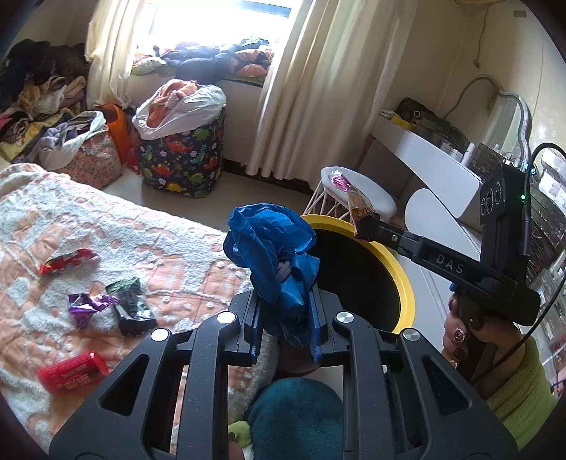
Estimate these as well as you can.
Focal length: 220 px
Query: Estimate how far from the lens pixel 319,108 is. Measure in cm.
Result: 111.4 cm
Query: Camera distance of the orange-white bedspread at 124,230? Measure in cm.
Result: 27.2 cm
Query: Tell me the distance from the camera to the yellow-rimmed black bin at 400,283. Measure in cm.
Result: 35.3 cm
